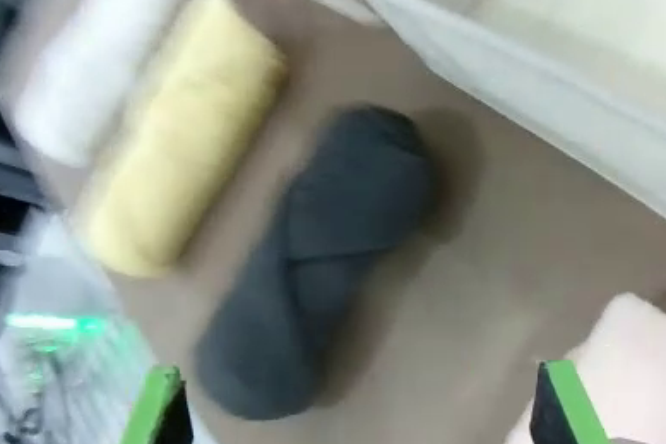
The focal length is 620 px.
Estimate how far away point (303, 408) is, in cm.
38.4
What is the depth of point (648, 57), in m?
0.334
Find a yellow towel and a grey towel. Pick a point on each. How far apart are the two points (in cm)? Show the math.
Yellow towel: at (197, 110), depth ≈ 43.5 cm
Grey towel: at (362, 192), depth ≈ 34.2 cm
Offset across the image ≈ 13.8 cm
Depth offset = 43.5 - 34.2 = 9.3 cm
Total distance = √(offset across the image² + depth offset²) = √(13.8² + 9.3²) = 16.6 cm
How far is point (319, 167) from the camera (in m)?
0.351
